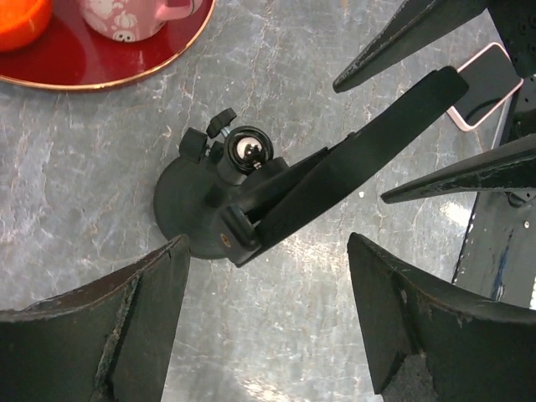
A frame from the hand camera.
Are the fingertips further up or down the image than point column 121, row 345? In the image, the fingertips appear further up.
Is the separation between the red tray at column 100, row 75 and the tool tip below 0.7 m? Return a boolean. true
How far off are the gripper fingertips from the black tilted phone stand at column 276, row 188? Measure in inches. I estimate 1.0 in.
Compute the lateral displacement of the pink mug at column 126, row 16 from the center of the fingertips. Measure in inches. About 5.2 in to the left, I think.
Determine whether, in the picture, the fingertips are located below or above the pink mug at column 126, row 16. In the picture, the fingertips are below the pink mug at column 126, row 16.
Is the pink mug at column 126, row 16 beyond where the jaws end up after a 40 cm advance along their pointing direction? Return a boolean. false
